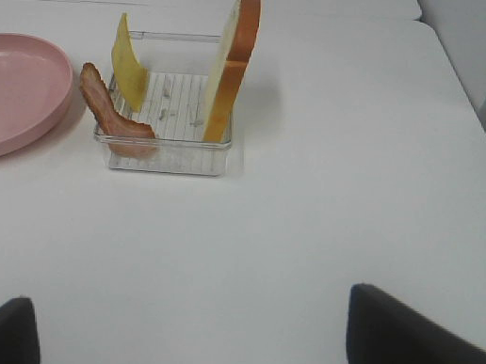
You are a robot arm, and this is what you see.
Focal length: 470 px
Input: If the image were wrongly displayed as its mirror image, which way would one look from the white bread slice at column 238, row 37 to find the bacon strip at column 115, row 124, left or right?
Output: Right
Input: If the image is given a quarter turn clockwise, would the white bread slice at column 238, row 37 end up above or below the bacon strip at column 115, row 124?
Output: Below
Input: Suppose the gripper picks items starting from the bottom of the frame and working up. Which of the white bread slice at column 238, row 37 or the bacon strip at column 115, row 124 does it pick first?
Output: The bacon strip
